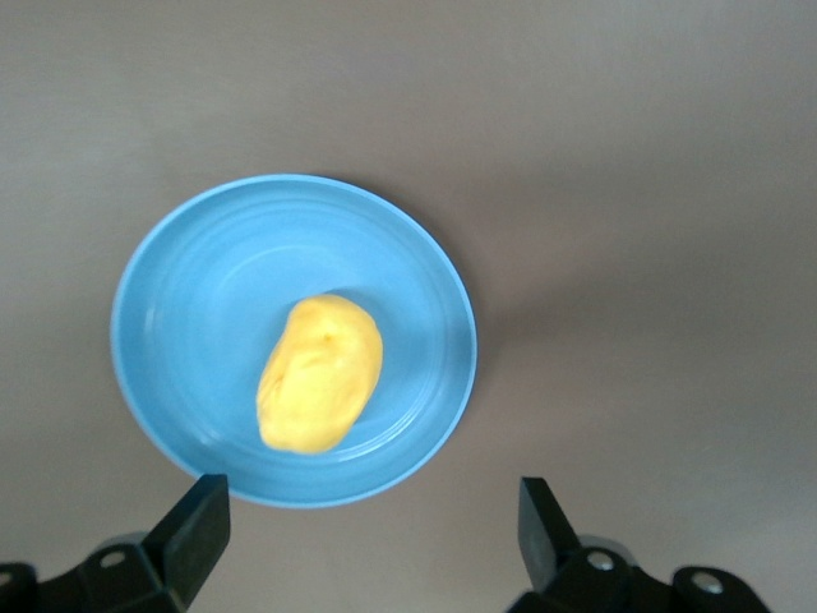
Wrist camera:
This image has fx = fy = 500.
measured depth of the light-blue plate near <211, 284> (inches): 11.0
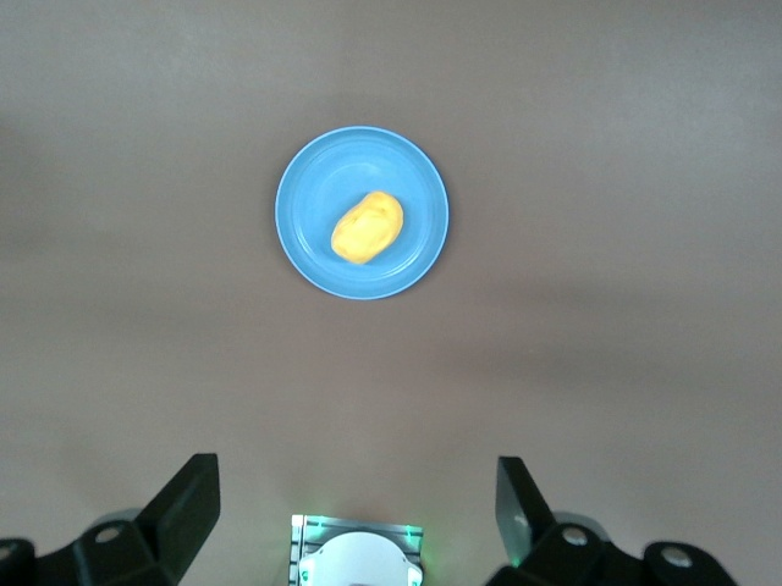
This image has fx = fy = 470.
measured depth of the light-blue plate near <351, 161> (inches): 21.5
